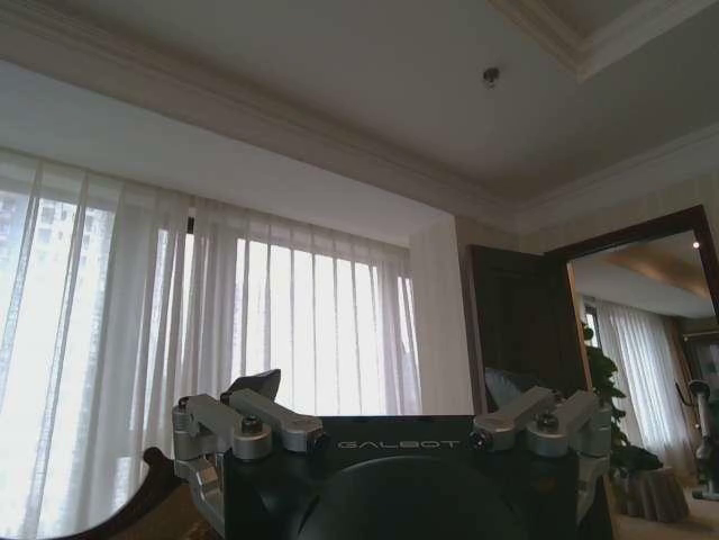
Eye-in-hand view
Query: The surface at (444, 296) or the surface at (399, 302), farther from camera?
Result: The surface at (399, 302) is the farther one.
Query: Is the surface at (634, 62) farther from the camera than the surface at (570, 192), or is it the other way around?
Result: The surface at (570, 192) sits farther back.
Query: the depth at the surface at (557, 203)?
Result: Estimated at 2.93 metres.
